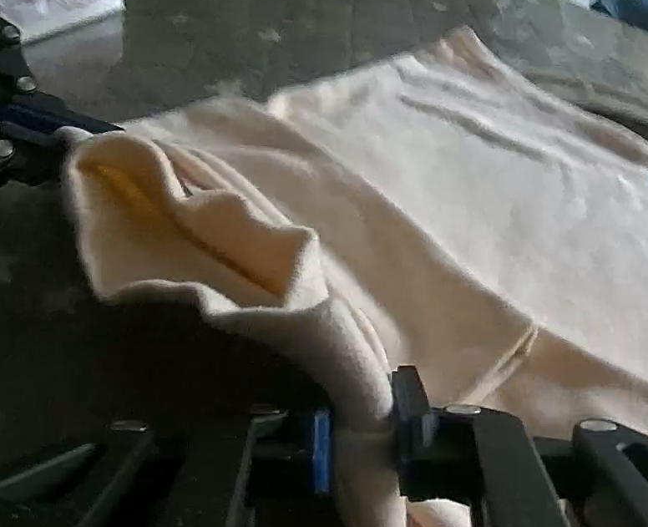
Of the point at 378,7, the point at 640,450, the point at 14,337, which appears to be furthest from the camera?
the point at 378,7

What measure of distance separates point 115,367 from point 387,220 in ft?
0.372

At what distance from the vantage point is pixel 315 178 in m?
0.258

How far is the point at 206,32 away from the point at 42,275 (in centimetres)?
27.8

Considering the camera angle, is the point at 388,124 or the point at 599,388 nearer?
the point at 599,388

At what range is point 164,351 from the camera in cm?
20.8

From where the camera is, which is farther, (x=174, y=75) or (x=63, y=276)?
(x=174, y=75)

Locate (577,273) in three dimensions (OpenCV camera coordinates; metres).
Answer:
(0.108, 0.005, 0.250)

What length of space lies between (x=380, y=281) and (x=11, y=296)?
0.142 metres

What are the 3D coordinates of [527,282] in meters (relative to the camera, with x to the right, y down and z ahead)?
(0.083, 0.008, 0.244)

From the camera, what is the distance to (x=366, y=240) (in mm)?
231

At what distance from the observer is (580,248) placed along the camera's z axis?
0.264 meters

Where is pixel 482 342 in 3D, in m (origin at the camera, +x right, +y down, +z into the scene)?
(0.048, 0.024, 0.183)

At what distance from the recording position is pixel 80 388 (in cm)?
19.3

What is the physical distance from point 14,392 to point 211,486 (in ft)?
0.474

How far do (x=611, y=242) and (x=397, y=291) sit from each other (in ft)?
0.421

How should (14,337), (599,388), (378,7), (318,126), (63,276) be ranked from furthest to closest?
(378,7) > (318,126) > (63,276) > (14,337) > (599,388)

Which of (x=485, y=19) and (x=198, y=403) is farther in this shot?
(x=485, y=19)

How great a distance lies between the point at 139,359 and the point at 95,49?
0.298 m

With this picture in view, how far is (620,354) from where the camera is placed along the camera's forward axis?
214 mm

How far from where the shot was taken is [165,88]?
364 mm

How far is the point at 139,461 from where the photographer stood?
0.086 metres

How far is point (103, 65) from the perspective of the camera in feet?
1.285
